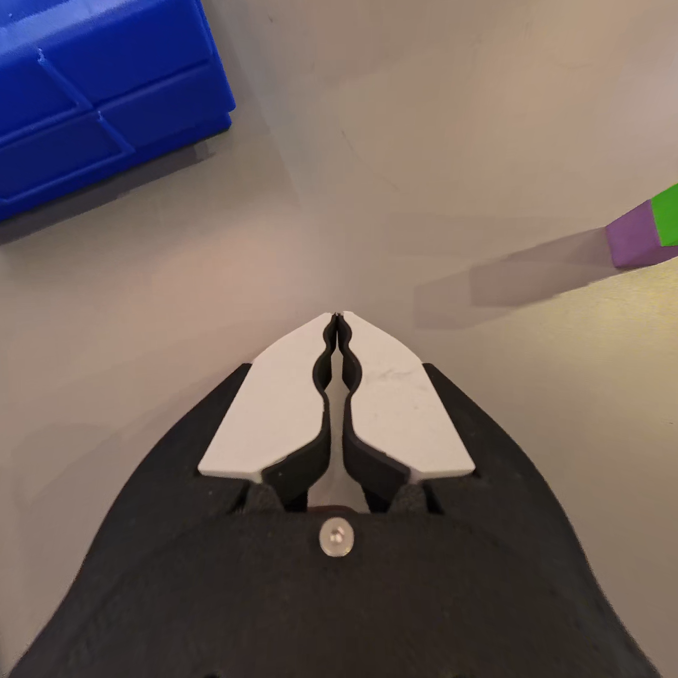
depth offset the pale table at (367, 165) relative to the blue plastic bin at (103, 103) - 4.7 centimetres
depth offset the spot at (251, 70) relative to the spot at (454, 386) - 10.8 centimetres
sensor-to-spot at (631, 93) distance - 17.8 centimetres
distance camera to the purple foam cube at (629, 240) - 15.5 centimetres
the spot at (444, 448) or the green foam cube at (666, 216) in front - the spot at (444, 448)
the spot at (548, 42) or the spot at (317, 370) in front - the spot at (317, 370)
